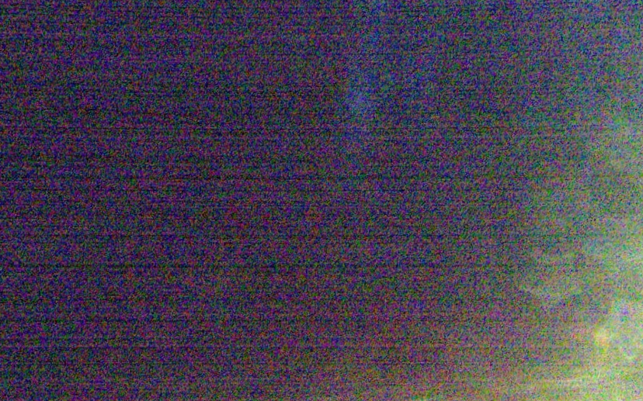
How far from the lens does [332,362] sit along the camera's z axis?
479 centimetres

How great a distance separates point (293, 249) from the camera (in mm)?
7355

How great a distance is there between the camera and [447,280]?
731 centimetres

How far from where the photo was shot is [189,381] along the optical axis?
397 centimetres

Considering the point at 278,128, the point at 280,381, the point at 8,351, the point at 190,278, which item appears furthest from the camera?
the point at 278,128

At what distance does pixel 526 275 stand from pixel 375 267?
196 cm

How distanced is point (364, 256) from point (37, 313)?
167 inches

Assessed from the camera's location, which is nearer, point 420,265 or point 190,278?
point 190,278

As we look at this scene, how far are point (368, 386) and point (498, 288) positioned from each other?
10.1 ft

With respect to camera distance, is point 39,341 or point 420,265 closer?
point 39,341

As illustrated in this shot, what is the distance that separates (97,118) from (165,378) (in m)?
4.64

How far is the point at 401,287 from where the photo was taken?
665 cm

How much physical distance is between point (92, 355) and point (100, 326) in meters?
0.31

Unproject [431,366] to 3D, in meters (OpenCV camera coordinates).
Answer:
(0.76, 1.10, 5.28)

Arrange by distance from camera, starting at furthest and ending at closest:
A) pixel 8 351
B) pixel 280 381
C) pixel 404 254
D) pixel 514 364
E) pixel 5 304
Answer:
pixel 404 254 > pixel 514 364 > pixel 280 381 > pixel 5 304 > pixel 8 351

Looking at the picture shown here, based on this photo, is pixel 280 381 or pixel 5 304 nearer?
pixel 5 304

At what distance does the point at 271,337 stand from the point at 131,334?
964 mm

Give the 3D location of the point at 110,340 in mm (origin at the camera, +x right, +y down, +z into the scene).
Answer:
(-1139, 725, 4053)

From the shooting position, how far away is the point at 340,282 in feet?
20.6

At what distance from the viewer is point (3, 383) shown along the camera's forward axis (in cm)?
342

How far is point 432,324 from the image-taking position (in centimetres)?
599

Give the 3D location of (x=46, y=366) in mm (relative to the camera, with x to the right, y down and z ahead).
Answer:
(-1354, 779, 3650)

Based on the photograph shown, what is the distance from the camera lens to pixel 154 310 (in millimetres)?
4583
